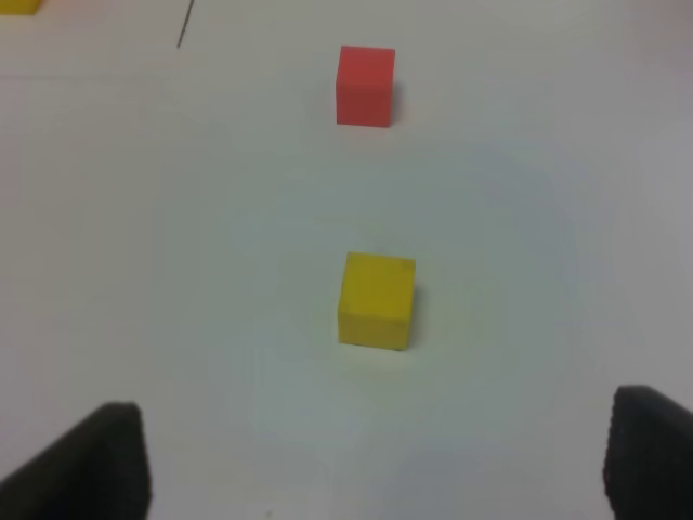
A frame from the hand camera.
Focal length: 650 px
Between the spot at pixel (207, 247) and the spot at pixel (379, 320), what's the distance in millimeters? -> 138
If I drew a straight line from the spot at pixel (43, 182) to the spot at pixel (175, 303), how long would it be in millimeters? -> 149
I'm wondering how far the spot at pixel (349, 391) is from the spot at pixel (370, 362). In millimeters, please. -> 22
Is the spot at pixel (422, 440) nearer the camera than the spot at pixel (43, 182) is? -> yep
How far off is the spot at pixel (349, 391) from whoever took this picture in millimeters? -> 369
In this picture, how far from the camera is the spot at pixel (379, 320) in millimeters? -> 359
